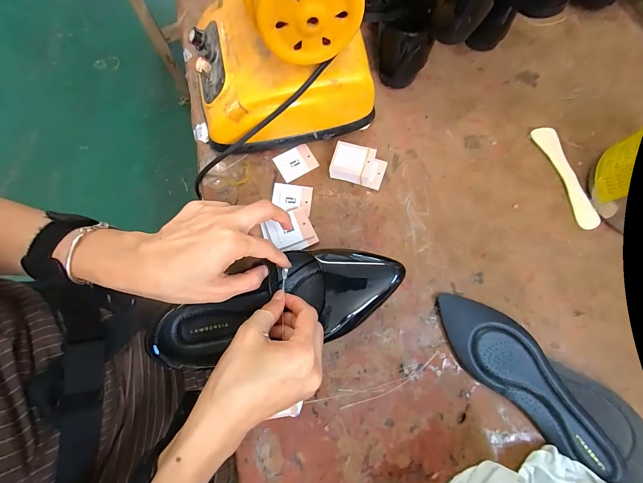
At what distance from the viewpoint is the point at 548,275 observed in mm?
350

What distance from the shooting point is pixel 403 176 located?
37.9 cm

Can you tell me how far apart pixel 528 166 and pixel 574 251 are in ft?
0.392

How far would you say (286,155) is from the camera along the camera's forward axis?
38.2 centimetres

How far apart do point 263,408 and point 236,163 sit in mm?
287

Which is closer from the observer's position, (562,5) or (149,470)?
(149,470)

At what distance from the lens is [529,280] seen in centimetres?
34.9

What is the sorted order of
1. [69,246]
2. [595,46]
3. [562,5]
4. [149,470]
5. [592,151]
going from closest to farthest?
[149,470]
[69,246]
[562,5]
[592,151]
[595,46]

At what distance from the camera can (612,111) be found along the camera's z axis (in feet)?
1.328

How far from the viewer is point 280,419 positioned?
12.22 inches

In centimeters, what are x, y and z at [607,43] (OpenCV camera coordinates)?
(41.5, -28.9, 42.8)

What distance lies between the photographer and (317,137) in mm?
377

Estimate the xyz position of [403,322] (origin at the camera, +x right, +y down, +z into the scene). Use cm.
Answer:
(9.4, 9.3, 33.5)

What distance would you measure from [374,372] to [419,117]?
33.2 centimetres

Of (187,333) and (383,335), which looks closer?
(187,333)

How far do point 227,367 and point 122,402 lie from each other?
0.185 meters

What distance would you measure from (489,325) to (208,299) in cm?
30.0

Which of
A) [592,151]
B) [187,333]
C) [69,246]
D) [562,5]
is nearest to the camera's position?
[69,246]

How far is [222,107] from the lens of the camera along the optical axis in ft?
1.090

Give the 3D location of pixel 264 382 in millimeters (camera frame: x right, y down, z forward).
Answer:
(-43, 105, 215)

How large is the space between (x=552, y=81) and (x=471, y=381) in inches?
16.51

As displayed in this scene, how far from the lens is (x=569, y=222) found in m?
0.367
